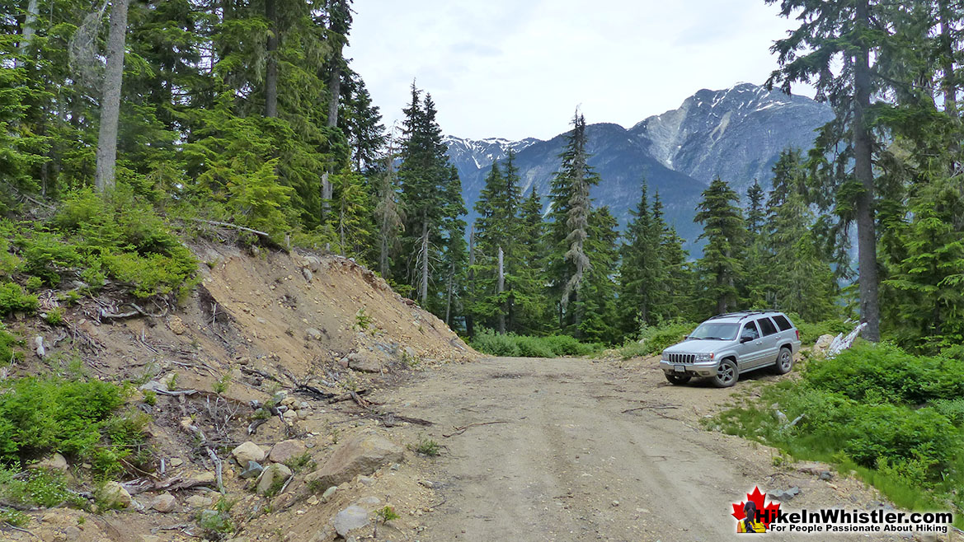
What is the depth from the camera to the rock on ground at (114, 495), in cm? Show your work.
Edges: (100, 496), (131, 496)
True size across the line of sight ~ 33.8 cm
Size in the image = 131 - 100 = 31 px
Focal length ~ 460 px
Distance = focal length * true size / size in the image = 460 * 33.8 / 31 = 501.5 cm
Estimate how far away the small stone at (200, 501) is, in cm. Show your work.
Edges: (185, 502), (212, 500)
True size across the line of sight ~ 32.5 cm
Size in the image = sqrt((212 - 185)**2 + (502 - 500)**2) = 27 px
Distance = focal length * true size / size in the image = 460 * 32.5 / 27 = 553.7 cm
